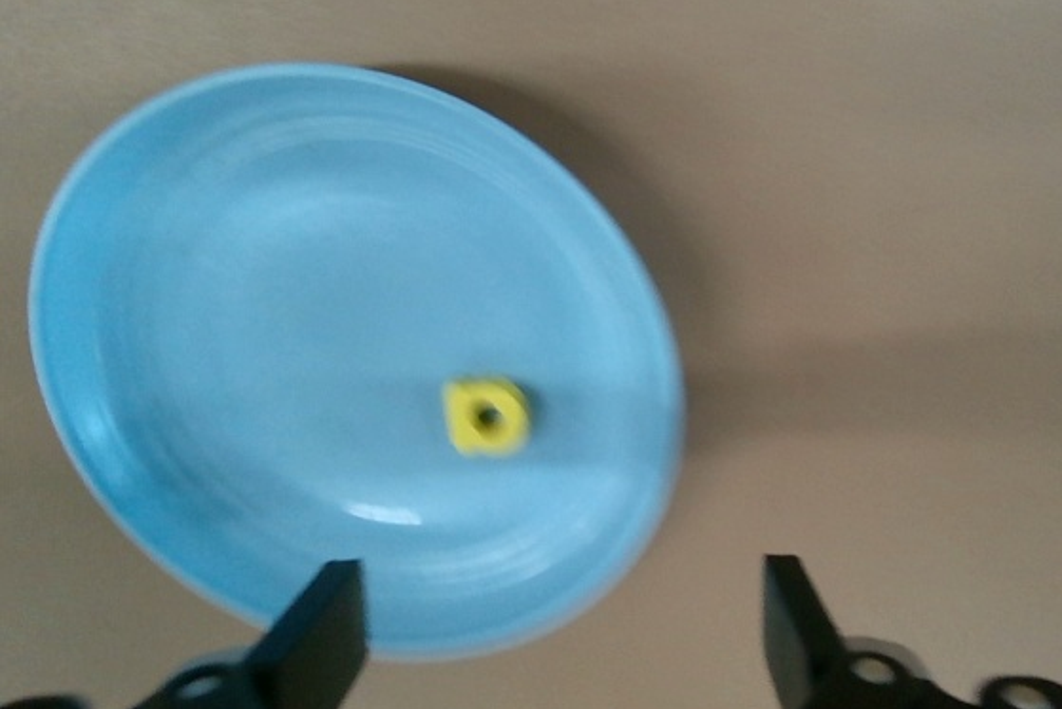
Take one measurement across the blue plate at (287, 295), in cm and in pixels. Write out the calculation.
Actual size ≈ 19.7 cm
Edges: (31, 273), (678, 443)
Apparent size = √((678 - 31)² + (443 - 273)²) = 669 px
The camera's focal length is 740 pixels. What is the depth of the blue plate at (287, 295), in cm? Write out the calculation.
Depth = focal length × actual size / apparent size = 740 × 19.7 / 669 = 21.8 cm
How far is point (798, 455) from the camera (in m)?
0.246
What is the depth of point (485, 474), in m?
0.254
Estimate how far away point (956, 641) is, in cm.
27.0
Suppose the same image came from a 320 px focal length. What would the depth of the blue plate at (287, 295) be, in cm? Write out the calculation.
Depth = focal length × actual size / apparent size = 320 × 19.7 / 669 = 9.4 cm
